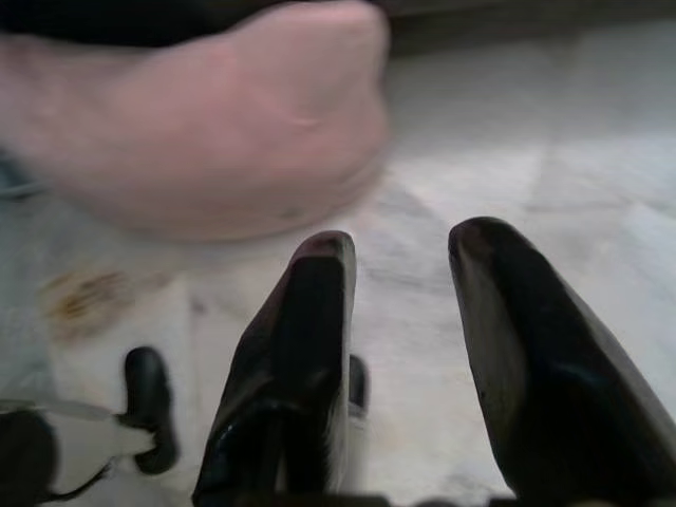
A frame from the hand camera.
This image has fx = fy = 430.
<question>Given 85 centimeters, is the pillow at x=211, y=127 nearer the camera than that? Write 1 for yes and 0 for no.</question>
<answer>1</answer>
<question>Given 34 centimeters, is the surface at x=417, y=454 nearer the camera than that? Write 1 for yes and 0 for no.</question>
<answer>0</answer>
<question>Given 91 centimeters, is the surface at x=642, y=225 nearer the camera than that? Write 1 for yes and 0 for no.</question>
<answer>1</answer>
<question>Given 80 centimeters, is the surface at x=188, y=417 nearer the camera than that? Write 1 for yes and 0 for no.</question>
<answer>1</answer>
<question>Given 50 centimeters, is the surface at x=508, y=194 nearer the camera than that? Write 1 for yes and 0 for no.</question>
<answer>0</answer>
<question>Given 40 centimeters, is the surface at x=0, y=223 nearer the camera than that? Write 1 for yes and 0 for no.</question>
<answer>0</answer>
